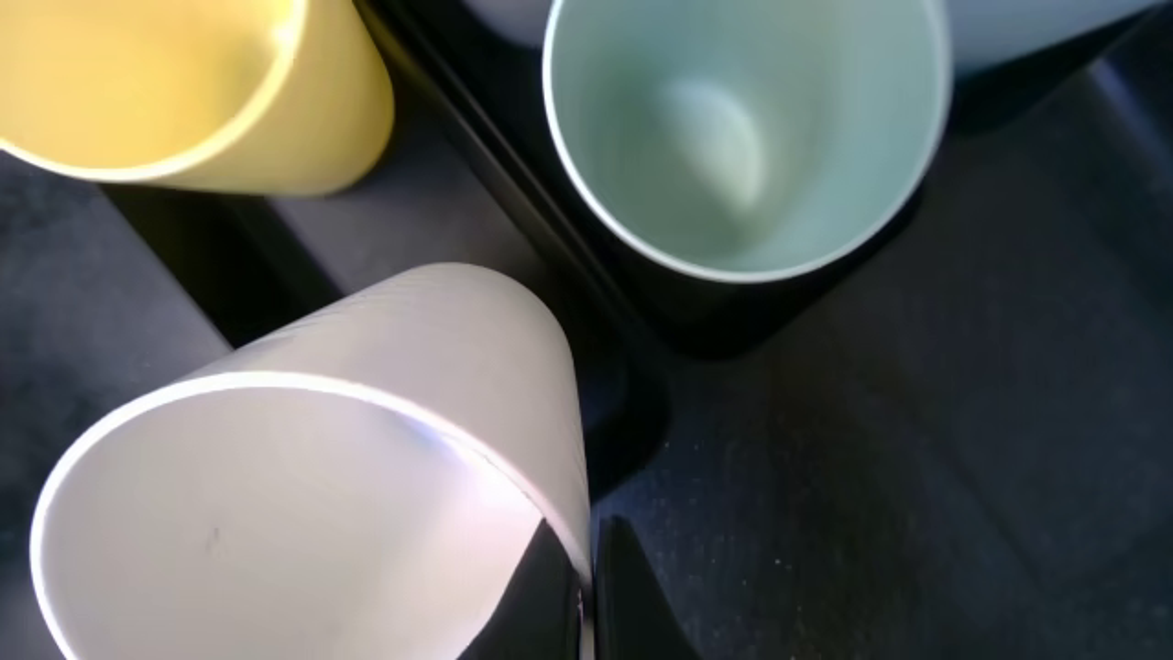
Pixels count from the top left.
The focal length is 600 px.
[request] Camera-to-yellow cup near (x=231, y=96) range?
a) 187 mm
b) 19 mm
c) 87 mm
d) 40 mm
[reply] a) 187 mm
